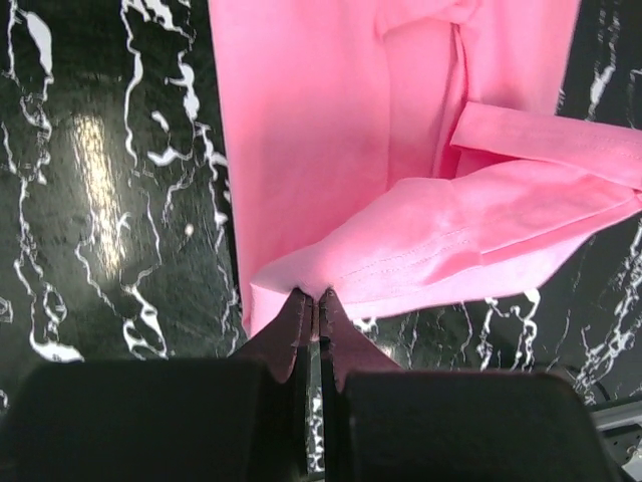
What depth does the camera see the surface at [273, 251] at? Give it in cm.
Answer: 26.3cm
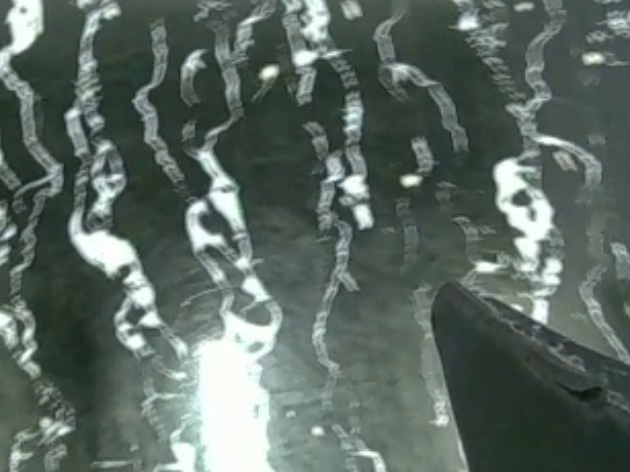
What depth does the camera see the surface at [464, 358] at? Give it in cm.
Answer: 14.3cm
